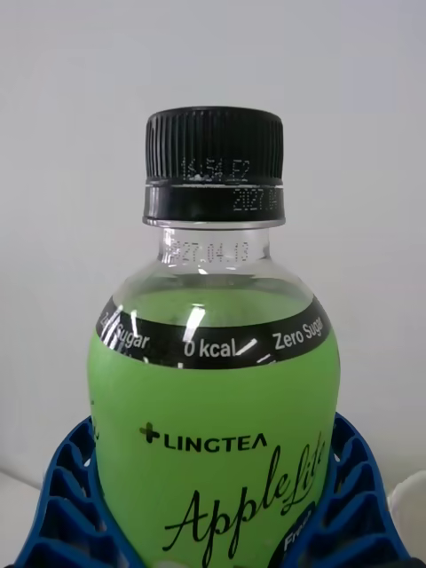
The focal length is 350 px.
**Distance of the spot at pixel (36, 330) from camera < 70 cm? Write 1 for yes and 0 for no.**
1

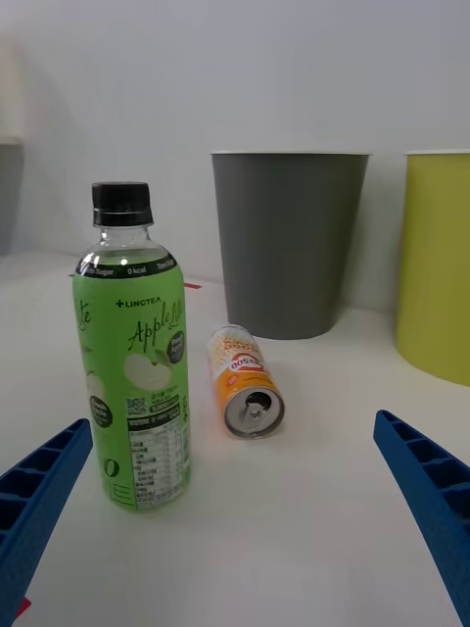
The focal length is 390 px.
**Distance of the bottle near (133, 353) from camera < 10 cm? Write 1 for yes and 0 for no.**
0

